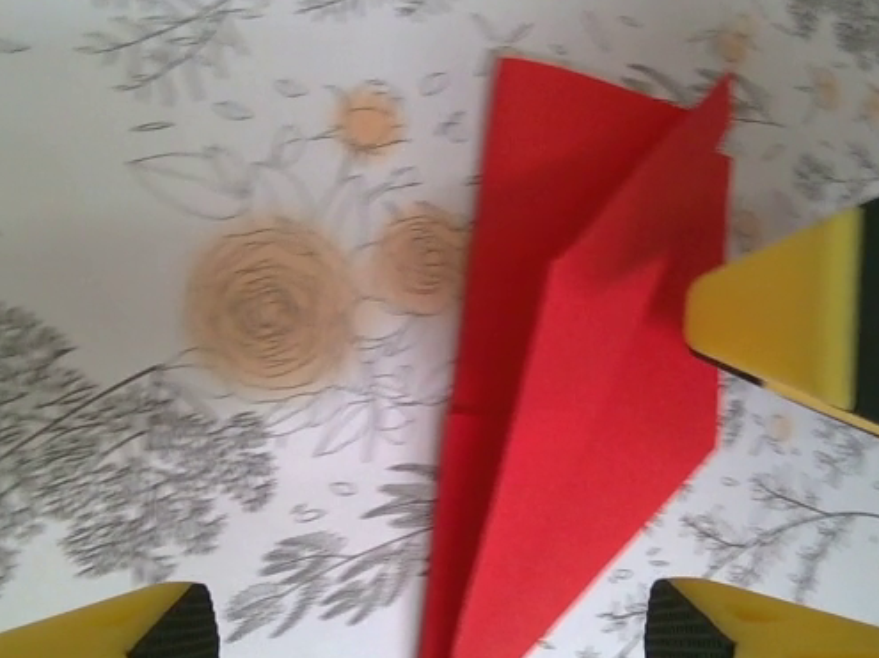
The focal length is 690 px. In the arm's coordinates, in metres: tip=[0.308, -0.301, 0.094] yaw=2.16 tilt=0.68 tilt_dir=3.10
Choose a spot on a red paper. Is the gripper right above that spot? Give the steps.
Red paper: at (583, 401)
Where the gripper would land: (287, 527)
Error right in the image ~ 0.073 m
Error up in the image ~ 0.030 m
Image right, in the arm's axes = (cos(yaw), sin(yaw)) = (cos(2.16), sin(2.16)) = (-0.556, 0.831)
Image up, in the arm's axes = (-sin(yaw), cos(yaw)) = (-0.831, -0.556)
Move = error right * image right + error up * image up = 0.073 * (-0.556, 0.831) + 0.030 * (-0.831, -0.556) = (-0.066, 0.044) m
New position = tip + move = (0.308, -0.301) + (-0.066, 0.044) = (0.242, -0.257) m
Distance to move = sqrt((-0.066)**2 + 0.044**2) = 0.079 m
Lined up (within 0.02 m)? 0.079 >= 0.02, so no
